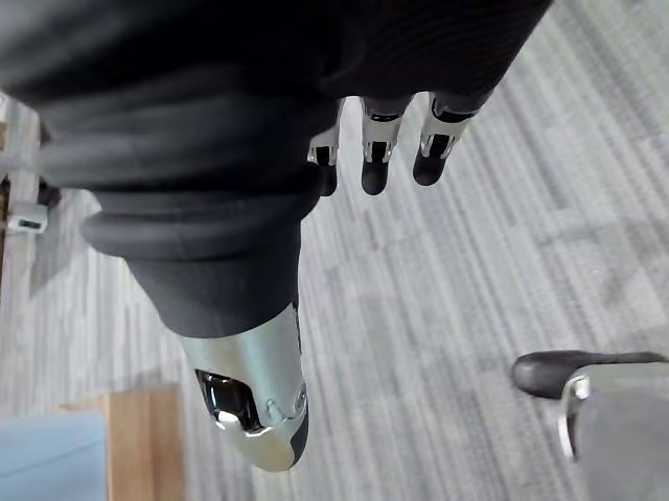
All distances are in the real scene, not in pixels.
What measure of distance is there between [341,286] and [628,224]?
52.8cm

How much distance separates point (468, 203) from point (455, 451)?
1.547 ft

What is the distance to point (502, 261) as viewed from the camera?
597mm

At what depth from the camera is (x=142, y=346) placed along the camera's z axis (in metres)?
1.04

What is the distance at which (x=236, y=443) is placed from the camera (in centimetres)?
8.7

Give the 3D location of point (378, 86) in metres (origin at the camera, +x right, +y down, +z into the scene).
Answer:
(0.012, -0.039, 0.071)

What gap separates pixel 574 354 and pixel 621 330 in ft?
0.30

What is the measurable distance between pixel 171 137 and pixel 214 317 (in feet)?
0.12

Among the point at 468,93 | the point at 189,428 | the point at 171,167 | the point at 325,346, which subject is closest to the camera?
the point at 171,167

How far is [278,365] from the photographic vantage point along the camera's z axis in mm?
79

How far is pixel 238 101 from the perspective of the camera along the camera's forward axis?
5.1 cm

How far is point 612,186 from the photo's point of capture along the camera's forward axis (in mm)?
543

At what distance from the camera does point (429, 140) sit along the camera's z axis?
0.495ft

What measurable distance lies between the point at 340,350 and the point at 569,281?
451mm

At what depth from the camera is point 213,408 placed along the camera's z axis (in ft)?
0.27

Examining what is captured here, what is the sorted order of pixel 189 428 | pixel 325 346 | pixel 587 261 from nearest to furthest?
pixel 587 261, pixel 325 346, pixel 189 428

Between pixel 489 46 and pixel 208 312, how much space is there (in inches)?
3.27

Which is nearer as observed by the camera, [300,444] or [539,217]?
[300,444]

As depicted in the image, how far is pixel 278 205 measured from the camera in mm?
61

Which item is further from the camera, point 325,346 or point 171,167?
point 325,346

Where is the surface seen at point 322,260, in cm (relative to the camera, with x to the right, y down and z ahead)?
(-1.1, -0.2, 77.5)

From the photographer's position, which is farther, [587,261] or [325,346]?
[325,346]

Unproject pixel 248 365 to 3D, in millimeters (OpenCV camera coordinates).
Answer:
(-18, 25, 74)
